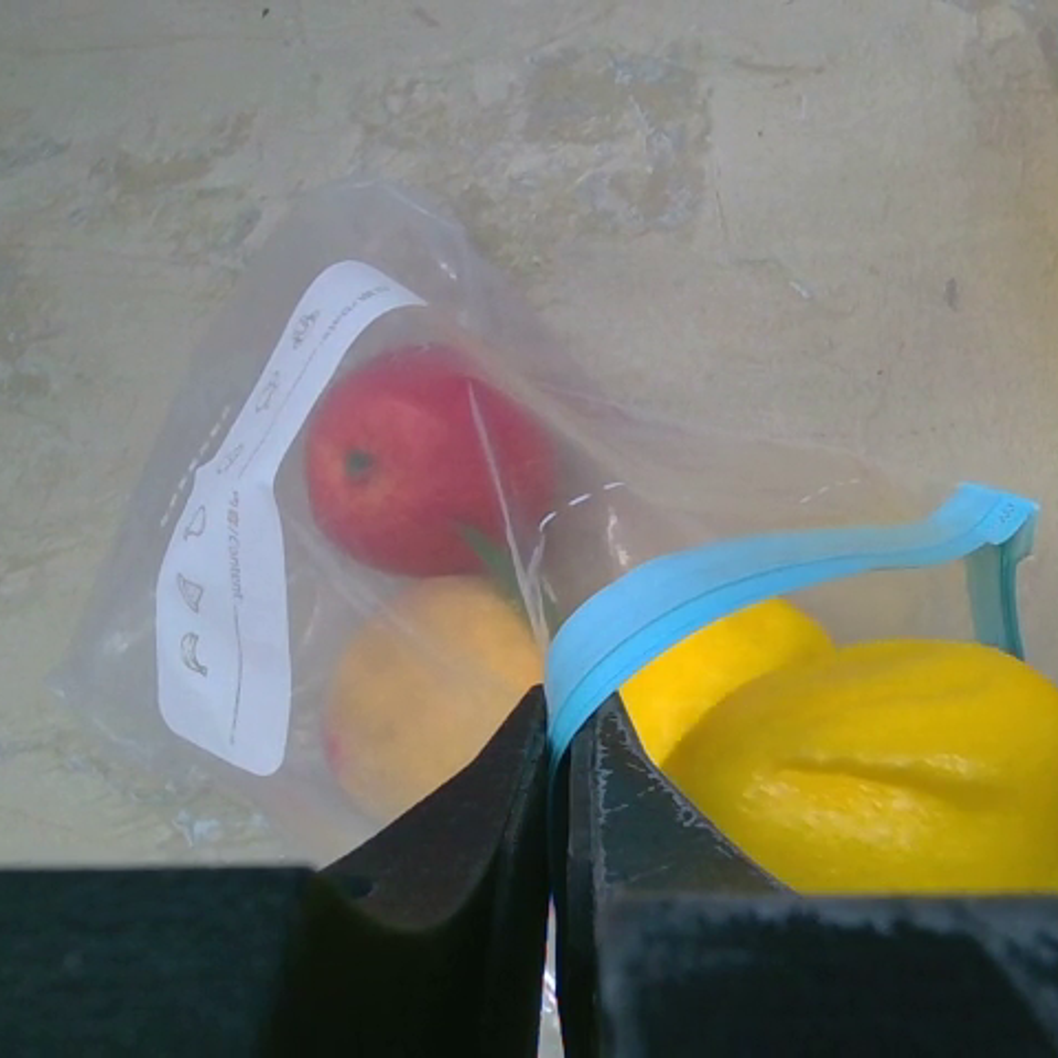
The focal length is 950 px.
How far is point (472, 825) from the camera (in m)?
0.087
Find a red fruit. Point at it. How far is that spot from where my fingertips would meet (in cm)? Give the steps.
Where the fingertips would meet: at (574, 692), depth ≈ 14.8 cm
Red fruit: at (433, 463), depth ≈ 27.5 cm
Forward = object depth - fingertip depth = 27.5 - 14.8 = 12.7 cm
Right of the fingertips ≈ -4.8 cm
Down from the fingertips ≈ -4.5 cm
Total distance = √(forward² + right² + down²) = √(12.7² + (-4.8)² + (-4.5)²) = 14.3 cm
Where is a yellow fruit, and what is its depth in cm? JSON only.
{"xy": [900, 770], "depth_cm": 13.2}
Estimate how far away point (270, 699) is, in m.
0.329
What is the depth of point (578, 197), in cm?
36.0
